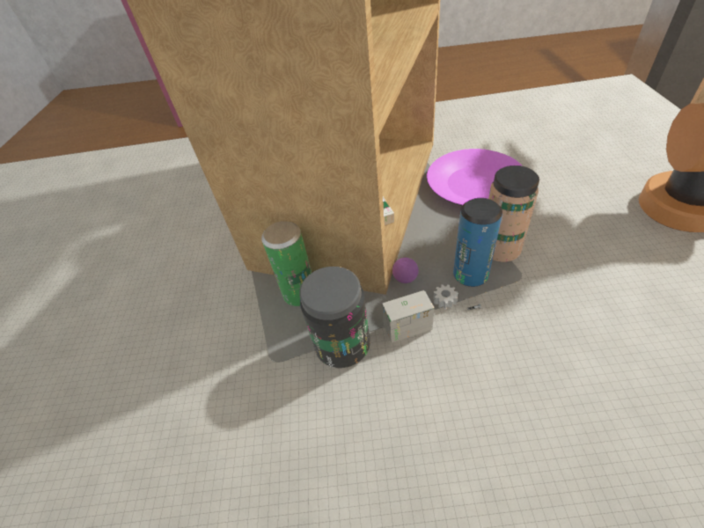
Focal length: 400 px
From the viewpoint of this photo, the gear at 443,300 is 58.1 cm away.
The jar at 335,316 sits 45.5 cm from the camera.
In this photo, of the spot at pixel 655,209 and the spot at pixel 319,278, the one closer to the camera is the spot at pixel 319,278.
From the lens, the box at 407,316 is about 52.4 cm away.
The distance from the box at 407,316 to the spot at pixel 319,278 is 12.9 cm.
